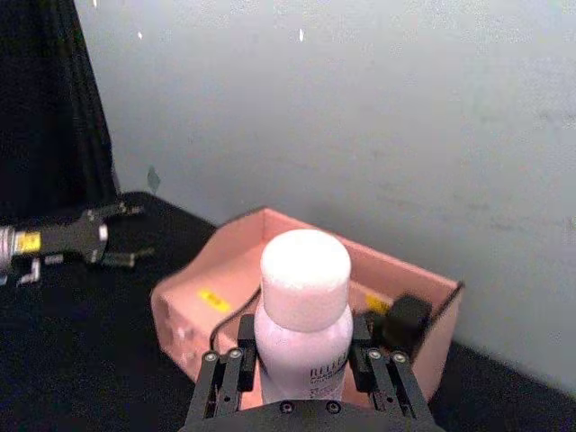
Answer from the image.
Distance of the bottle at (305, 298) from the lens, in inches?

About 4.6 inches.

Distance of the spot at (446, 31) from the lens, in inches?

About 14.2 inches.

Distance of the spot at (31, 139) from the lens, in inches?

About 33.5 inches.

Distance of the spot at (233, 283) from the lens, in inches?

About 17.1 inches.

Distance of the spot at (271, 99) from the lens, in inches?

About 21.7 inches.

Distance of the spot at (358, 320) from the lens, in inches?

About 5.9 inches.

